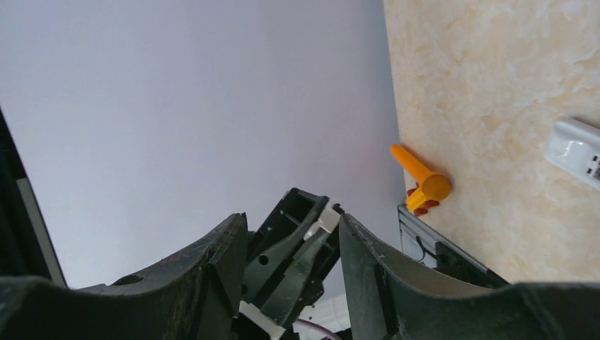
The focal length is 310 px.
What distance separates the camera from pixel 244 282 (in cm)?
24.6

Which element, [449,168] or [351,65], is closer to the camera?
[449,168]

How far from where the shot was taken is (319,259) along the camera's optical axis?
8.75 inches

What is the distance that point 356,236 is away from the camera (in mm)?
107

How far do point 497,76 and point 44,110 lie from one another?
925 millimetres

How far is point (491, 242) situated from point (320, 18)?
607 mm

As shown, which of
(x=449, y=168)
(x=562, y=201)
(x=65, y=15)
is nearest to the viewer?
(x=562, y=201)

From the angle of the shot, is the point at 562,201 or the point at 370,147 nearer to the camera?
the point at 562,201

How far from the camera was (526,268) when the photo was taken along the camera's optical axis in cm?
41.5

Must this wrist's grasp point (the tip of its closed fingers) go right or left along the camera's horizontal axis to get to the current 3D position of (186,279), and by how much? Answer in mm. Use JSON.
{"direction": "left", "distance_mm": 21}

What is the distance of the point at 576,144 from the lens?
0.291 m

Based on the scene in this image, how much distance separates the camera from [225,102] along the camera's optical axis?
2.483 feet

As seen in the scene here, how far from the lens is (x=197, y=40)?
28.46 inches

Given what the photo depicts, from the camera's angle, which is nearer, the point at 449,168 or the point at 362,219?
the point at 449,168

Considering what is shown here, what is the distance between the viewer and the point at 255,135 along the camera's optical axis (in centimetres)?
78.0

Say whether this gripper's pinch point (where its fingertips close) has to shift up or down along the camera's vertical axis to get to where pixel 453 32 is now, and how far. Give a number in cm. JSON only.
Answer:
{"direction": "up", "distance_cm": 23.4}

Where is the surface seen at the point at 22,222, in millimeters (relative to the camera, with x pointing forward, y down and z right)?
(1995, 334, -1834)

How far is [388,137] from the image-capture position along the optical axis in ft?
2.672

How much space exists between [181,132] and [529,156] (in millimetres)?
701

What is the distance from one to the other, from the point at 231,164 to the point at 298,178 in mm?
176

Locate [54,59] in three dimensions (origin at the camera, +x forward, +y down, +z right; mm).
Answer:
(700, -260, -570)

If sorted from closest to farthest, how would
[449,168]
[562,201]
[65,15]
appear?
[562,201] → [449,168] → [65,15]

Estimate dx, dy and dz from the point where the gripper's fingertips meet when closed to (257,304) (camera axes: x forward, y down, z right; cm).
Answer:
(9.8, 8.7, -3.0)

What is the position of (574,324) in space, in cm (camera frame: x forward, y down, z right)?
(3.0, 1.5, 2.7)

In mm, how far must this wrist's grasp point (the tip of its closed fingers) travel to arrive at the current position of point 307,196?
97

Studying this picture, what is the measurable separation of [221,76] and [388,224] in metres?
0.597

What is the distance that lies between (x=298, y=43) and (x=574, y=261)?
0.660m
